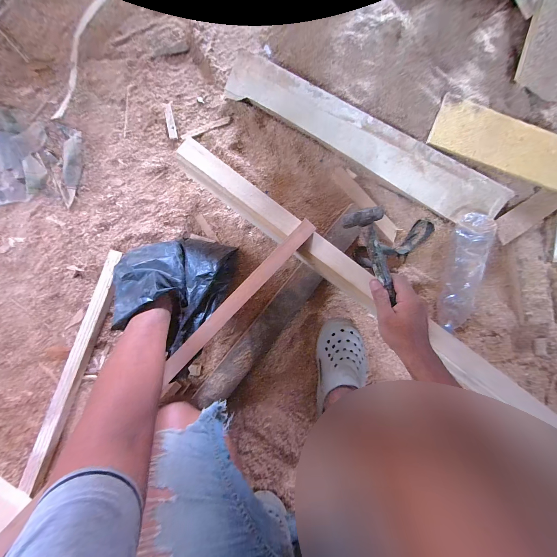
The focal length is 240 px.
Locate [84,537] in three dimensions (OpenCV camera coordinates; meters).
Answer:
(-0.153, 0.205, 0.193)

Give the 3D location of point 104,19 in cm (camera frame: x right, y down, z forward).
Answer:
(-45.4, -67.4, 63.5)

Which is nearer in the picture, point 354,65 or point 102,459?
point 102,459

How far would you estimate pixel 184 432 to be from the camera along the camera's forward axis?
1.437 ft

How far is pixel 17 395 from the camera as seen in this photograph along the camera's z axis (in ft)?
1.974

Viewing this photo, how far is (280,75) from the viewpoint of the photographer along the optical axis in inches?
23.05

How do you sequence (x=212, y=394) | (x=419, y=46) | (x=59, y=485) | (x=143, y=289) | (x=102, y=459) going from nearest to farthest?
(x=59, y=485) → (x=102, y=459) → (x=143, y=289) → (x=212, y=394) → (x=419, y=46)

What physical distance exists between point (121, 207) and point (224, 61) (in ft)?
1.521

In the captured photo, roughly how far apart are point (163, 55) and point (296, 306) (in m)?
0.733

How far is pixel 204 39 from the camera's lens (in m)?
0.629

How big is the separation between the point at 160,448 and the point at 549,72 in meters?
1.280

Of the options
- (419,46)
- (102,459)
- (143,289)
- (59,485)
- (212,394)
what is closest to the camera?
(59,485)

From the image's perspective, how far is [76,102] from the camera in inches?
24.43

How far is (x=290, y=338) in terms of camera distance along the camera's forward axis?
64.0cm

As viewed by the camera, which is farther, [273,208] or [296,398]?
[296,398]

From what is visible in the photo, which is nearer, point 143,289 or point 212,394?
point 143,289

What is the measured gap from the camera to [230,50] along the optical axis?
637 mm

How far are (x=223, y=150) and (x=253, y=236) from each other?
0.237 meters

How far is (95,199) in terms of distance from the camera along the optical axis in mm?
613

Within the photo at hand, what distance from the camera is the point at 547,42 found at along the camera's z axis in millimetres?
616

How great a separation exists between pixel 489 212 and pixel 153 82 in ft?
3.065

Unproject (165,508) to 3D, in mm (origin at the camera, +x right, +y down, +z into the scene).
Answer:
(-175, 355, 377)

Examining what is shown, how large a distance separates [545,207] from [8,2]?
1520 mm
